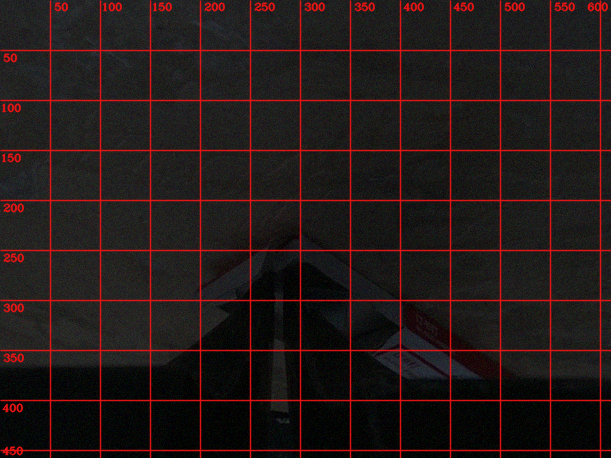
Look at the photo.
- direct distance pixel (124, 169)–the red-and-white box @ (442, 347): 10.9 cm
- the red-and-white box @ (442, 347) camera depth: 15.1 cm
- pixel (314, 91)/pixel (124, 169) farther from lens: pixel (124, 169)
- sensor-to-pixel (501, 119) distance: 9.9 cm
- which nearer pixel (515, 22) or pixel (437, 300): pixel (515, 22)
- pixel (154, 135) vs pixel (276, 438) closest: pixel (154, 135)
